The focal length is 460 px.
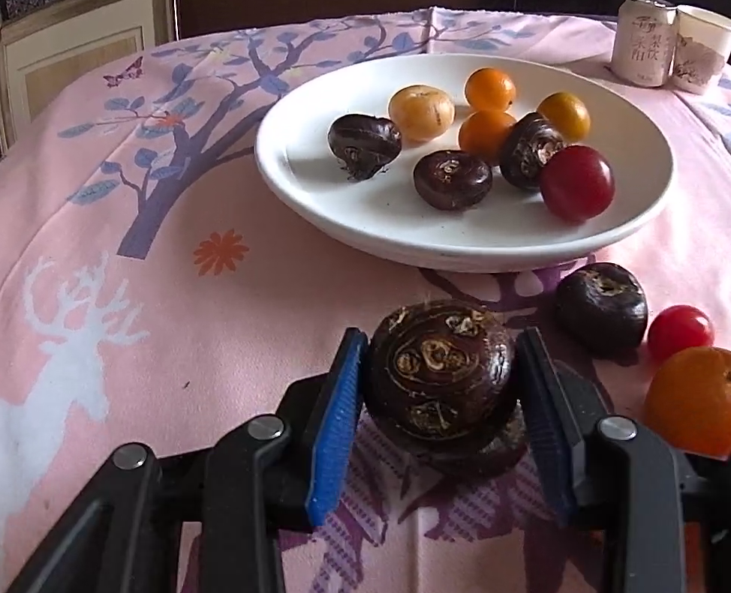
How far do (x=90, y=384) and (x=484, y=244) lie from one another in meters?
0.204

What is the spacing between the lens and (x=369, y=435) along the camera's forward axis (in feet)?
0.557

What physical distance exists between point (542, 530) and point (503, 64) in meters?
0.343

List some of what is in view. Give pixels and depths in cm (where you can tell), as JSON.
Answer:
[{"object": "drink can", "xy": [643, 39], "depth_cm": 33.1}, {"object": "dark brown water chestnut", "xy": [440, 372]}, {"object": "orange", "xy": [703, 399], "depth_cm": 12.0}, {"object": "small red fruit", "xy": [681, 331], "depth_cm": 15.5}, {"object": "white plate", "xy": [311, 200]}, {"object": "paper cup", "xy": [707, 46], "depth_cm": 30.6}]

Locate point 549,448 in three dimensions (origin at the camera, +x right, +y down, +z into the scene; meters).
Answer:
(0.035, 0.031, 0.083)

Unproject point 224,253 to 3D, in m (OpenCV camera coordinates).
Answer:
(-0.077, -0.021, 0.242)

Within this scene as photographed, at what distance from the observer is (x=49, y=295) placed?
224mm

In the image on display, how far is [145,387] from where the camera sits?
188 millimetres

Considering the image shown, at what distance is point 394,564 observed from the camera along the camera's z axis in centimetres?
13.5

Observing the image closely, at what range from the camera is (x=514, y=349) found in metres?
0.113

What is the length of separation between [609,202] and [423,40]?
34.0 centimetres

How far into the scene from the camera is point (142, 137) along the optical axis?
35.0 cm

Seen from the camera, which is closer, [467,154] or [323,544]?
[323,544]

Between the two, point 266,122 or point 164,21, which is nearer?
point 266,122

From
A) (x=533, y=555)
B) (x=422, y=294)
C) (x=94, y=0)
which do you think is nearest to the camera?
(x=533, y=555)

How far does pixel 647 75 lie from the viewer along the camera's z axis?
35.4cm

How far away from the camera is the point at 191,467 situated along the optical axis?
8.3 centimetres

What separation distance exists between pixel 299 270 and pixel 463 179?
96mm
